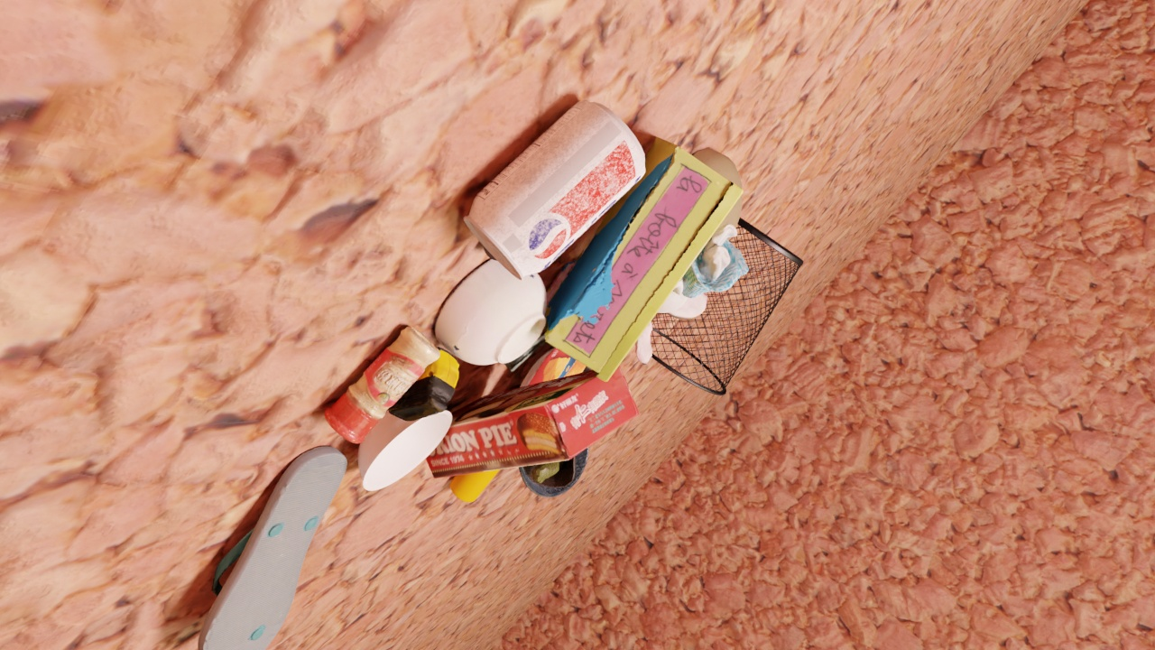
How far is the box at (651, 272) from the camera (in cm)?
80.4
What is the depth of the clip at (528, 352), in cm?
95.3
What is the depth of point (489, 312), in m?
0.748
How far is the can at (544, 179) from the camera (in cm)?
65.0
